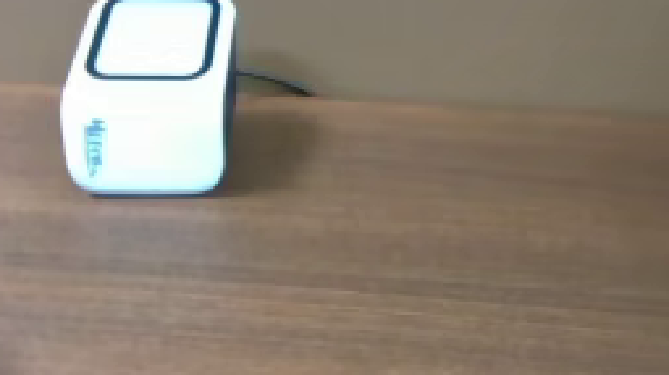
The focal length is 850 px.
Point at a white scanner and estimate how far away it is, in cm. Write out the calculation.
Position in the image: (148, 85)
Endpoints: (64, 90), (234, 90)
Apparent size = 234 - 64 = 170 px
Real size: about 9.4 cm
Distance = focal length * real size / apparent size = 850 * 9.4 / 170 = 47.0 cm
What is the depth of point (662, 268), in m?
0.451
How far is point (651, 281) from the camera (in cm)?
44.1
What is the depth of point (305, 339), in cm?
38.8
